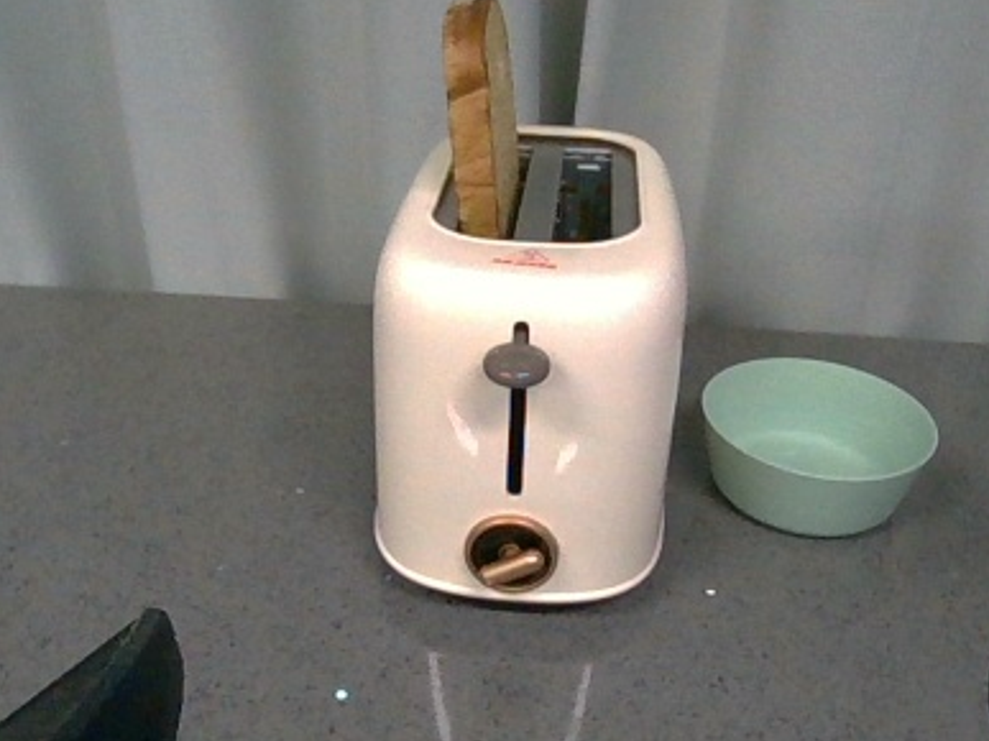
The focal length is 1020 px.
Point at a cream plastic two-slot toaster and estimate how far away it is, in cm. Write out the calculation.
Location: (530, 346)
Endpoints: (374, 365), (678, 365)
Size in pixels = 678 − 374 = 304 px
True size ≈ 12.0 cm
Distance from the camera = focal length × true size / size in pixels = 1020 × 12.0 / 304 = 40.3 cm
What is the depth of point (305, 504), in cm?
52.7
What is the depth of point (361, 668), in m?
0.429
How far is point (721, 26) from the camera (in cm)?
62.4
